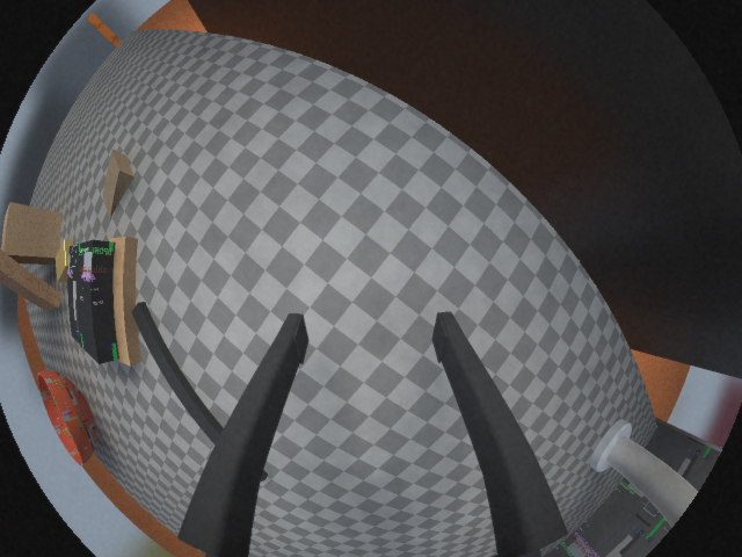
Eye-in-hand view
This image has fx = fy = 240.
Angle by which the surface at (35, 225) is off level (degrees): 90
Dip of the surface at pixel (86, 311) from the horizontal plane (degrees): 8
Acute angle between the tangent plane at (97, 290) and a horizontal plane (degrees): 81
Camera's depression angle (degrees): 88
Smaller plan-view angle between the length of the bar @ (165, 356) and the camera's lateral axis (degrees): 54
